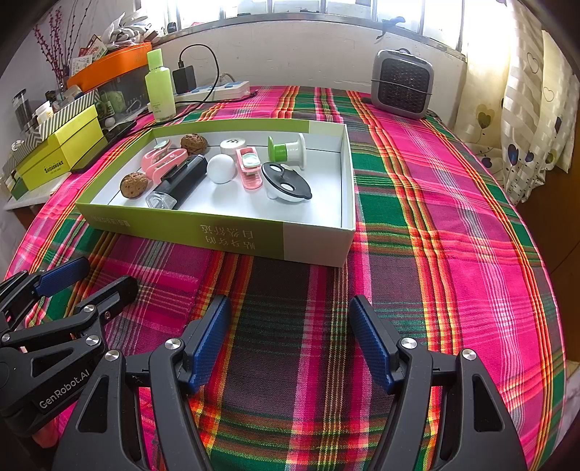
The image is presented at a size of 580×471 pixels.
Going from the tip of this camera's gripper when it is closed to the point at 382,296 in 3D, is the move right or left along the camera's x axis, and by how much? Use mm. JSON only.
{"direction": "right", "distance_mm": 56}

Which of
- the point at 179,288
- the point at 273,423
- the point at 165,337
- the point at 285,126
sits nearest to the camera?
the point at 273,423

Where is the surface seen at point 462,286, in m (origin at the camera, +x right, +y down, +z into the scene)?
(0.128, 0.032, 0.125)

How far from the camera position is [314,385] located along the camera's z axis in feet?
0.315

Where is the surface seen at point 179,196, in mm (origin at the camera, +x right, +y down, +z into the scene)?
(-91, -39, 169)

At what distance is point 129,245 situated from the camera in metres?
0.151

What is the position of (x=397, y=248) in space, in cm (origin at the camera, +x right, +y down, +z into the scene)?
(7.8, 0.4, 14.7)

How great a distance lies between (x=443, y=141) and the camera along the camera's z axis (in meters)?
0.286

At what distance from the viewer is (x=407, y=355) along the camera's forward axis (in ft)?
0.215

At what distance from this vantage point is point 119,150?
273 mm

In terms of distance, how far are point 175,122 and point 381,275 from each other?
397 mm

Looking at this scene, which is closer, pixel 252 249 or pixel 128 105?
pixel 252 249

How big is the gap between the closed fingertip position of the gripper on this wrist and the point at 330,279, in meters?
0.029

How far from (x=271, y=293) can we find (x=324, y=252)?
0.129ft

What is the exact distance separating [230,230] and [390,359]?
10.5 cm

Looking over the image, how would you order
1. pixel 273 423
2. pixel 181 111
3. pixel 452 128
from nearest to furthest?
pixel 273 423 → pixel 181 111 → pixel 452 128

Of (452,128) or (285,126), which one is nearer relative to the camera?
(285,126)

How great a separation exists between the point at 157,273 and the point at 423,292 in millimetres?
181

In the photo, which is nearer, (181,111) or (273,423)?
(273,423)

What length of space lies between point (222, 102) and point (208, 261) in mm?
367

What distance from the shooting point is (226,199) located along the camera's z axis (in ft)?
0.586

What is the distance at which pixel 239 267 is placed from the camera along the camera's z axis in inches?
5.50

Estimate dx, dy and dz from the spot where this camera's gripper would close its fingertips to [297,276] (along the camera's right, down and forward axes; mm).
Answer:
(5, -16, 7)

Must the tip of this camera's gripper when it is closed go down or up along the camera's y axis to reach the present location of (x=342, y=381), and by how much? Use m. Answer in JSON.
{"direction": "down", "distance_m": 0.034}

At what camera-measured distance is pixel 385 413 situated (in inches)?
3.25

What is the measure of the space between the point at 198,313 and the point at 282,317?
0.163 feet

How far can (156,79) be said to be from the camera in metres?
0.269
